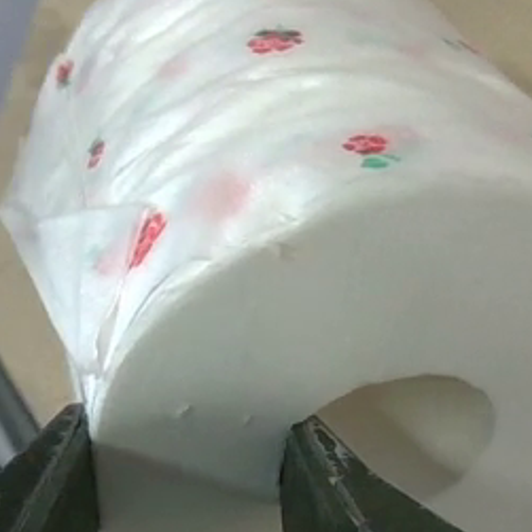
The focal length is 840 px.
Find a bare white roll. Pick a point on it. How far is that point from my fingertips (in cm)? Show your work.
Where the fingertips would meet: pixel (191, 425), depth ≈ 14.9 cm
Bare white roll: pixel (282, 200), depth ≈ 11.1 cm
Ahead = object depth - fingertip depth = 11.1 - 14.9 = -3.8 cm
Right of the fingertips ≈ 1.2 cm
Down from the fingertips ≈ -3.4 cm
Distance = √(ahead² + right² + down²) = √((-3.8)² + 1.2² + (-3.4)²) = 5.2 cm
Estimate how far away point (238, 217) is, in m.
0.11
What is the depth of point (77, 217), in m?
0.15
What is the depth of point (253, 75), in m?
0.14
